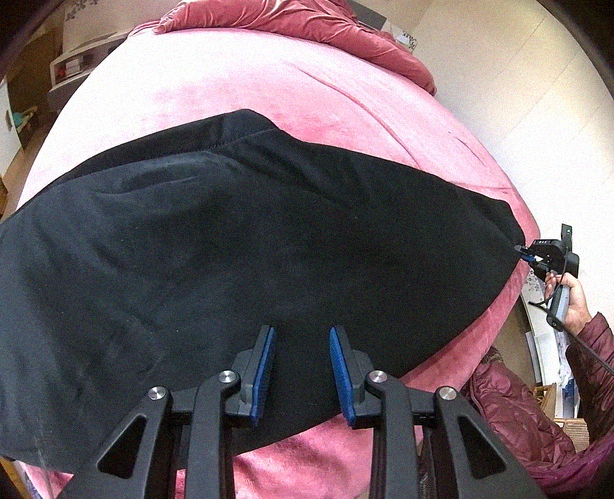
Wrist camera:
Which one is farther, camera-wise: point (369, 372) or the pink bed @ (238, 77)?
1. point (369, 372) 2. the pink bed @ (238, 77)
2. the pink bed @ (238, 77)
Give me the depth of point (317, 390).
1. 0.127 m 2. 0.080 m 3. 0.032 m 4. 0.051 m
1. 0.127 m
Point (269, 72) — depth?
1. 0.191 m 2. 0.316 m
2. 0.316 m
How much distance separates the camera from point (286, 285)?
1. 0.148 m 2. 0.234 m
1. 0.148 m
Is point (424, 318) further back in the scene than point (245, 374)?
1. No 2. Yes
2. Yes
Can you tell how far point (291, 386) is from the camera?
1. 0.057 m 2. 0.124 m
2. 0.124 m
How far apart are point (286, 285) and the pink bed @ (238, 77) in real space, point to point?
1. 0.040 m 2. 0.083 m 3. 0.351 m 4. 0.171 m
3. 0.351 m
